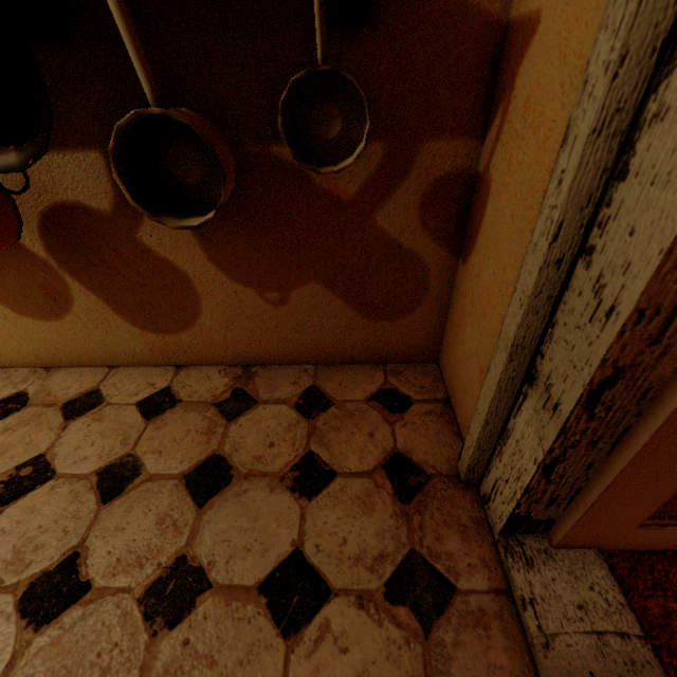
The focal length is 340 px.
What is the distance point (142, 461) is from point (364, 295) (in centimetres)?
89

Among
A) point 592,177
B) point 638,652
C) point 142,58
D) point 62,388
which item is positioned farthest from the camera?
point 62,388

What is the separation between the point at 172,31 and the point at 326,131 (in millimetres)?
437

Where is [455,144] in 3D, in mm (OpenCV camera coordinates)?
(309, -514, 896)

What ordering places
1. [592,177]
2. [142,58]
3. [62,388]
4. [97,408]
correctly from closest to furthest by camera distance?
1. [592,177]
2. [142,58]
3. [97,408]
4. [62,388]

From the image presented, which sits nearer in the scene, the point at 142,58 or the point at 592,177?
the point at 592,177

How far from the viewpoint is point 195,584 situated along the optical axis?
2.59ft

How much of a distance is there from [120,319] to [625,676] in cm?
164

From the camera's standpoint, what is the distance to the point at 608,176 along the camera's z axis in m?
0.46

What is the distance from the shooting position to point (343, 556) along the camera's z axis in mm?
824

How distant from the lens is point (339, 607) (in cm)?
75

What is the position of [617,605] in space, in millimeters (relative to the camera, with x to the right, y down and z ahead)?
(585, 561, 711)

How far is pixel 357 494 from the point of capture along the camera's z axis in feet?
3.10

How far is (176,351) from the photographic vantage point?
1353mm

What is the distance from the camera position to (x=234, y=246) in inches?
42.5

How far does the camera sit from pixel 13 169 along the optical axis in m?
0.69

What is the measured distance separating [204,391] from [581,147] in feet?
4.11

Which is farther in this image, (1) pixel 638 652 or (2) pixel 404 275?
(2) pixel 404 275

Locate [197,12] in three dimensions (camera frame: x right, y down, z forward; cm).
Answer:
(-31, -72, 75)

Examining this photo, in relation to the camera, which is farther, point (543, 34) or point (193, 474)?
point (193, 474)

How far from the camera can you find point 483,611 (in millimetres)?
732

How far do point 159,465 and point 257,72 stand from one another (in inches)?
43.6

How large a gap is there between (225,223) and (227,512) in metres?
0.83
